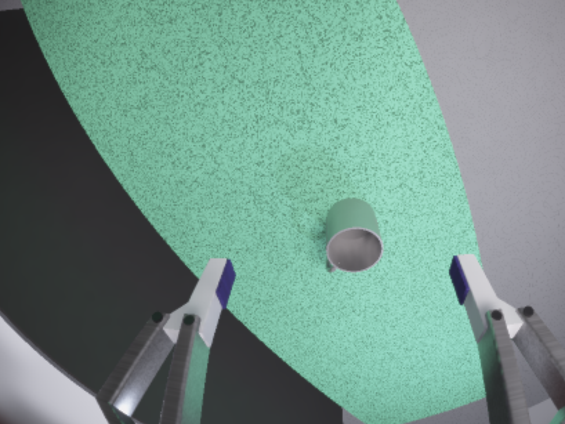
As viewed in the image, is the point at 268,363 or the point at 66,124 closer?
the point at 66,124

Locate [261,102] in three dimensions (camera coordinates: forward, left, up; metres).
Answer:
(0.458, 0.036, 0.168)

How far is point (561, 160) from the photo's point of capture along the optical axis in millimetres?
1052

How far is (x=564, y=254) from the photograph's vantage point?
1.322 meters

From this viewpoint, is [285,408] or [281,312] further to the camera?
[285,408]

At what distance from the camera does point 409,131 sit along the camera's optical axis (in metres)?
0.448

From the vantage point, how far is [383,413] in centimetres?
98.4

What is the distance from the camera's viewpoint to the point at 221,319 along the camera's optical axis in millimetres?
911

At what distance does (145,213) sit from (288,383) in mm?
830

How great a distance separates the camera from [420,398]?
904 millimetres

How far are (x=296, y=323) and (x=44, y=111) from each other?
2.692 ft

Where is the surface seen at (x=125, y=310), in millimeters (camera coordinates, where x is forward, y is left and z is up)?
(624, 370, -215)

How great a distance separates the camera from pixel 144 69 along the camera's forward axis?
0.447 meters

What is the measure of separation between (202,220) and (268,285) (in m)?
0.200

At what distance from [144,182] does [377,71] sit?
45.7cm

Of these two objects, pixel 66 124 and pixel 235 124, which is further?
pixel 66 124

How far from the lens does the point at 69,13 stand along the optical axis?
396mm
